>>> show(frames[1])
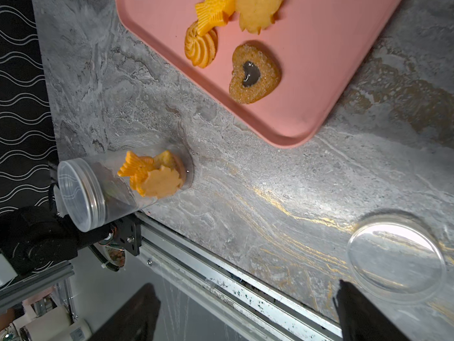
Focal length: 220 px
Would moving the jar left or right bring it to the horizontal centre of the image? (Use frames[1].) Right.
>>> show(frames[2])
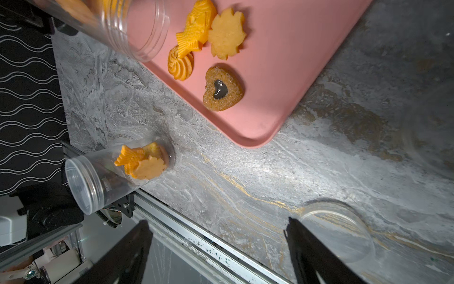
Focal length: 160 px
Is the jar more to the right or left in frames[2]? Left.
